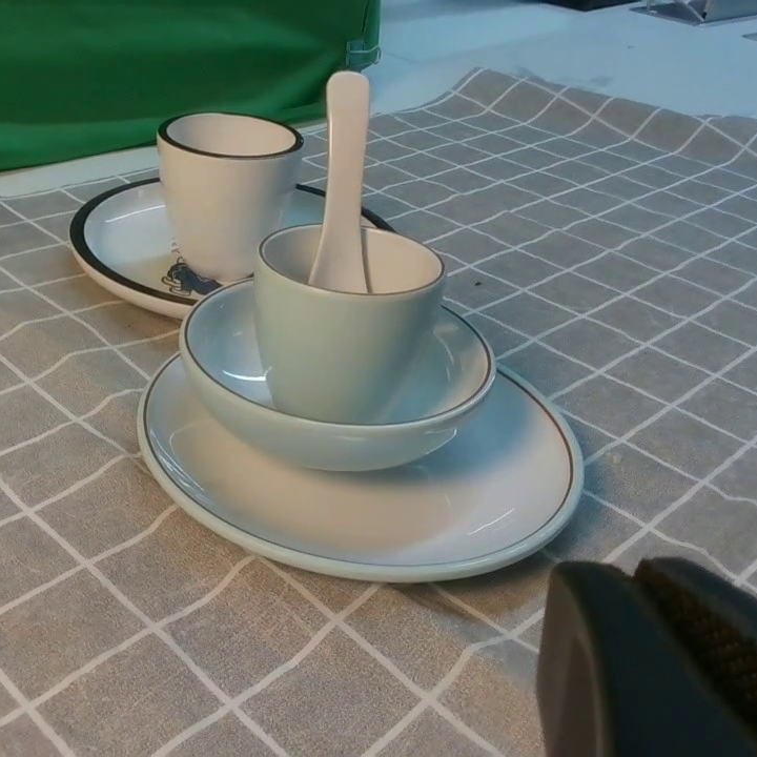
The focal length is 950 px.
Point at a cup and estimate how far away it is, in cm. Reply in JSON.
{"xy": [230, 156], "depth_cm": 47.8}
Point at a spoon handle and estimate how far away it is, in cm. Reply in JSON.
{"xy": [338, 266], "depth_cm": 39.4}
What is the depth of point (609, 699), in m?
0.089
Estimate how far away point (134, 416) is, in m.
0.418
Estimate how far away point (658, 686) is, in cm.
8.9
